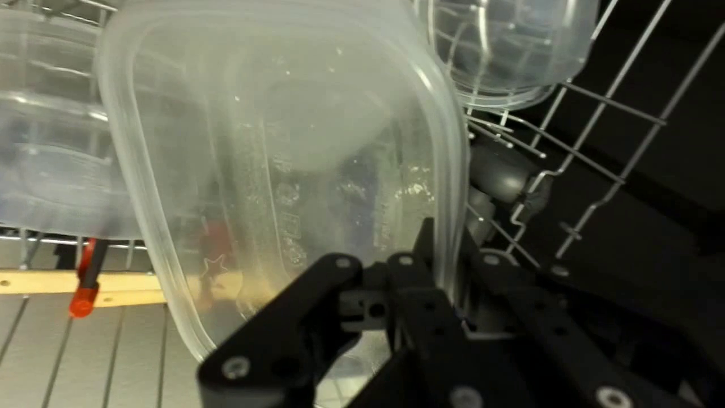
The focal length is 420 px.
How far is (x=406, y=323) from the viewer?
0.300 ft

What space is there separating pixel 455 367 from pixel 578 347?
27 mm

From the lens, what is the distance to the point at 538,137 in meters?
0.439

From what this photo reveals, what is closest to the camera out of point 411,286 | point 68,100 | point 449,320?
point 449,320

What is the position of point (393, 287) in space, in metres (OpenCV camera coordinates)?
(0.008, 0.022, 0.110)

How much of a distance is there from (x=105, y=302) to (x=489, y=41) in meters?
0.426

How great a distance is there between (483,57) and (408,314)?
0.287 metres

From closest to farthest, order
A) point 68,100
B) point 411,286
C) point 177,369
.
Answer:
point 411,286 → point 68,100 → point 177,369

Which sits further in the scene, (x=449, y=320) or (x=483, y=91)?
(x=483, y=91)

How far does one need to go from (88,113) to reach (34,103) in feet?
0.087

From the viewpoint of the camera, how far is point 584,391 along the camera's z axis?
0.231 ft

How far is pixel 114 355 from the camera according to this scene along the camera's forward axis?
0.392 m

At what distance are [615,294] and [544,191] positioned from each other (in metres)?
0.331

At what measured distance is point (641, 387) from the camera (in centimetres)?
7.6

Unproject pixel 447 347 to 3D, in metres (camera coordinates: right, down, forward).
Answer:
(0.016, 0.028, 0.083)

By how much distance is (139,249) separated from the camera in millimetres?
402

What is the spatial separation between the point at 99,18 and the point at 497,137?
14.29 inches

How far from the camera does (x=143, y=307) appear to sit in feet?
1.429

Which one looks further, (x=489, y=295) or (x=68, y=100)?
(x=68, y=100)

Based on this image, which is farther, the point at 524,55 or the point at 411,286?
the point at 524,55

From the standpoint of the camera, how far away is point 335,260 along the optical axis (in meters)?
0.124

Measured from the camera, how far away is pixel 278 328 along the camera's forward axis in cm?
9.7

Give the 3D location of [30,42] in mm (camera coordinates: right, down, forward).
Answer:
(-198, -96, 247)
